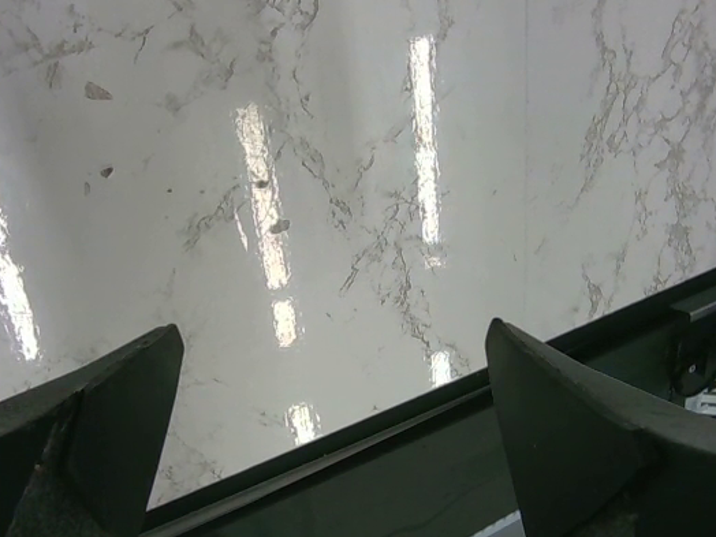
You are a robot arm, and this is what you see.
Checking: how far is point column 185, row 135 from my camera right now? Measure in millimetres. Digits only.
242
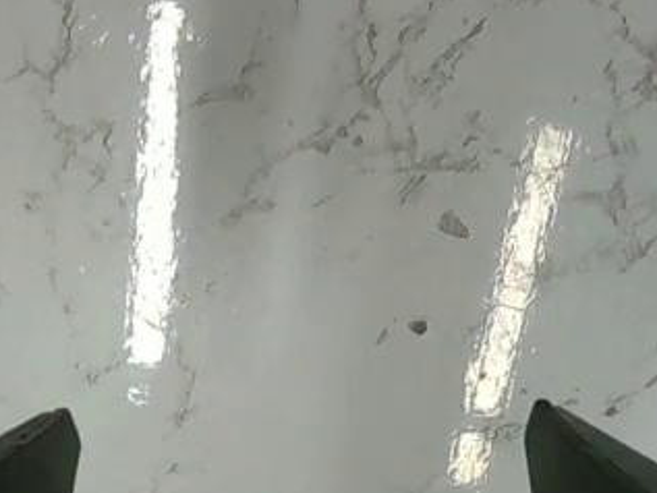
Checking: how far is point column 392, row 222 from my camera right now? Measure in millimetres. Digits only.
245
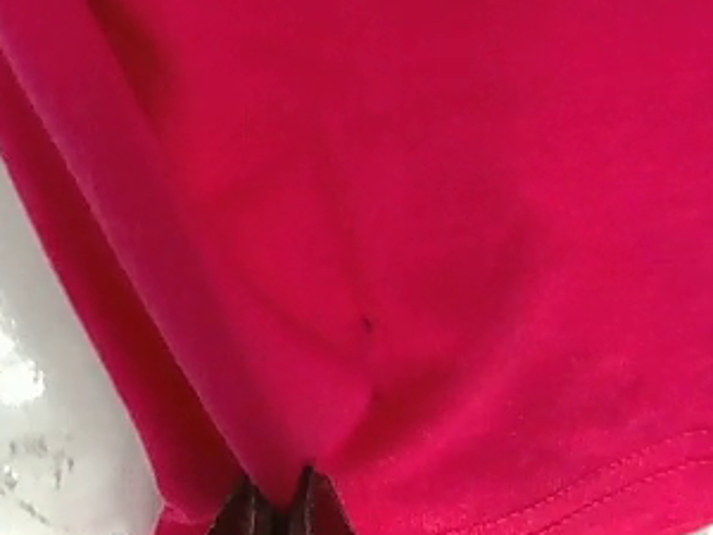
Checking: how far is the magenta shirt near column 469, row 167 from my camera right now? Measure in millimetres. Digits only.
151
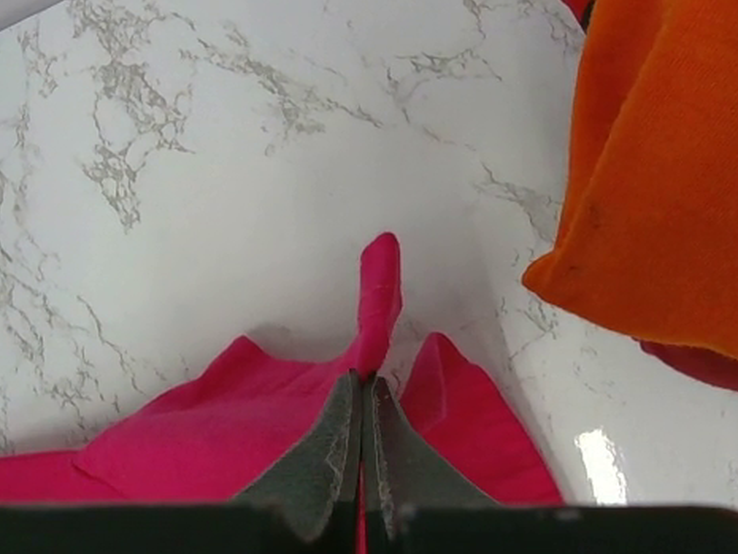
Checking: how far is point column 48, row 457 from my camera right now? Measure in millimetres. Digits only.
326
